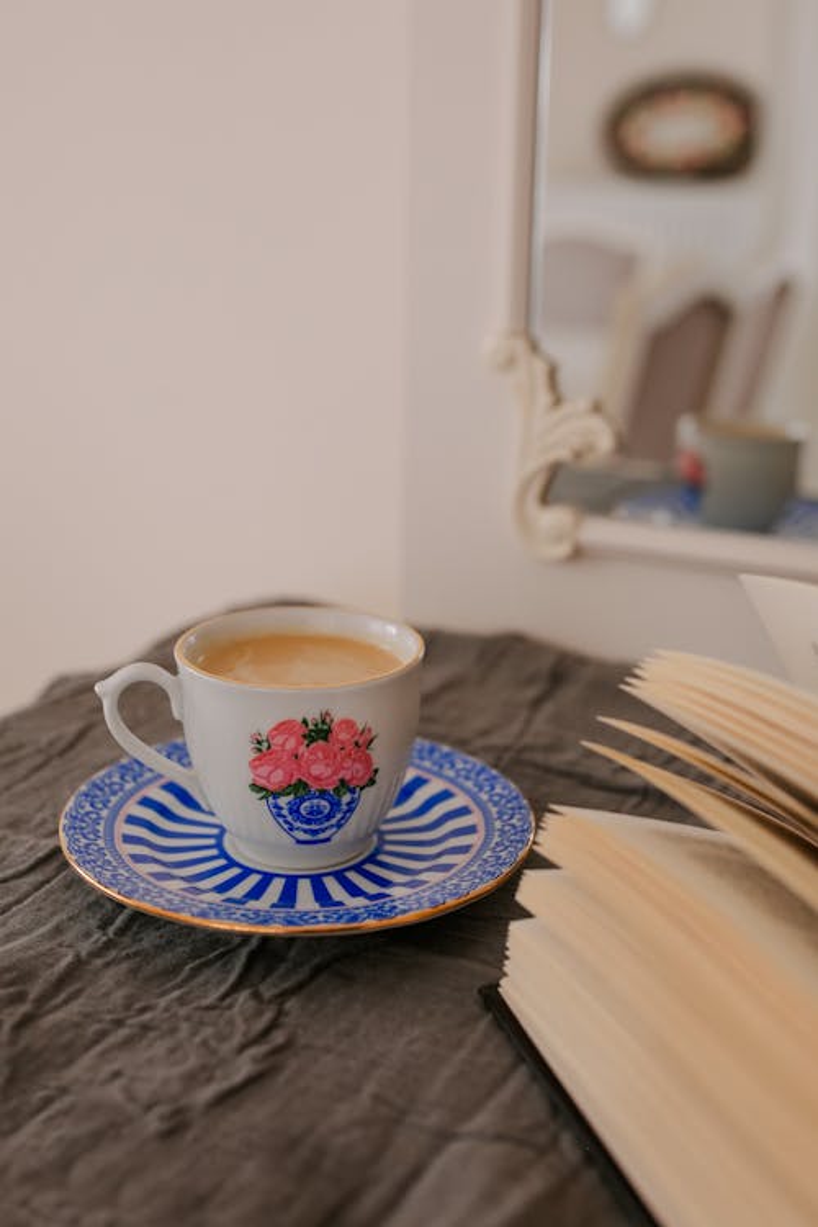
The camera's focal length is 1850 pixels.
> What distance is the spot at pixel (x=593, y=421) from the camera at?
0.780 metres.
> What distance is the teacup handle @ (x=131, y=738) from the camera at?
0.597 metres.
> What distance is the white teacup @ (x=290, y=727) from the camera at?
0.559 metres.
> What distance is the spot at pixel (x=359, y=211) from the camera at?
0.883 metres.
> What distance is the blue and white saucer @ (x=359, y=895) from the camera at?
0.562 metres.
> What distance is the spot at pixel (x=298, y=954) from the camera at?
0.539 metres.
